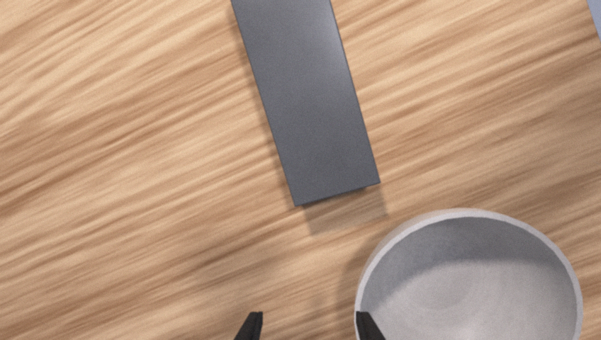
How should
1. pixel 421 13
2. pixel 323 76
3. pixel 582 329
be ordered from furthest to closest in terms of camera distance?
pixel 582 329
pixel 421 13
pixel 323 76

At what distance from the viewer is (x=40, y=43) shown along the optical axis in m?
0.234

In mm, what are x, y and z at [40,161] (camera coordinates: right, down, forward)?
(-184, -6, 247)

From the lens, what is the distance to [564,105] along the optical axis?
217mm

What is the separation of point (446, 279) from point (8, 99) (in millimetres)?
324

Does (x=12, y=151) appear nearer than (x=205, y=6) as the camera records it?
No

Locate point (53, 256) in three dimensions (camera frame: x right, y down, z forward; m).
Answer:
(-0.182, 0.063, 0.258)

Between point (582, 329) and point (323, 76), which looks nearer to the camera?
point (323, 76)

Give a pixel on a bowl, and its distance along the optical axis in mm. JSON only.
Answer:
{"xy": [470, 280], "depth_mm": 234}

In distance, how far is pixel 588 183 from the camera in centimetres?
22.4

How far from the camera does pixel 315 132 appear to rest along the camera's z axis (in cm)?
19.6

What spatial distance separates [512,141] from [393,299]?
5.09 inches

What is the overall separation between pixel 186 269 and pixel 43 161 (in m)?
0.126

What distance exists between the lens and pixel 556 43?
8.36 inches

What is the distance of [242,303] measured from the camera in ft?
0.830

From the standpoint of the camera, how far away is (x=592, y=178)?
0.223 metres

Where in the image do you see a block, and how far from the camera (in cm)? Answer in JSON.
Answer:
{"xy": [307, 96], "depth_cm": 19.4}

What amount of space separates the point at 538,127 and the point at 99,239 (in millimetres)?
307

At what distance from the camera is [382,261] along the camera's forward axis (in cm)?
22.6
